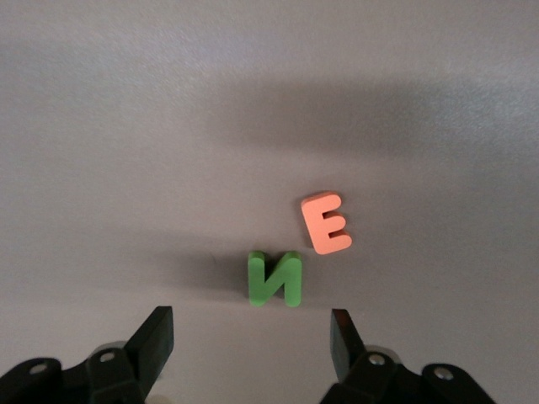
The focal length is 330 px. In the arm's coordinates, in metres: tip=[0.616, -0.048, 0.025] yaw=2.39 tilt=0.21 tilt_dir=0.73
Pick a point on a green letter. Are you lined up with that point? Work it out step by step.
Green letter: pixel (285, 275)
Going straight down, the gripper lands at: (255, 299)
Offset right in the image: about 0.018 m
Offset up in the image: about 0.016 m
Image right, in the arm's axes = (cos(yaw), sin(yaw)) = (cos(2.39), sin(2.39)) = (-0.731, 0.683)
Image up, in the arm's axes = (-sin(yaw), cos(yaw)) = (-0.683, -0.731)
Move = offset right * image right + offset up * image up = 0.018 * (-0.731, 0.683) + 0.016 * (-0.683, -0.731) = (-0.024, 0.001) m
New position = tip + move = (0.616, -0.048) + (-0.024, 0.001) = (0.592, -0.047) m
Distance to move = sqrt((-0.024)^2 + 0.001^2) = 0.024 m
Lined up (within 0.02 m)? 0.024 >= 0.02, so no
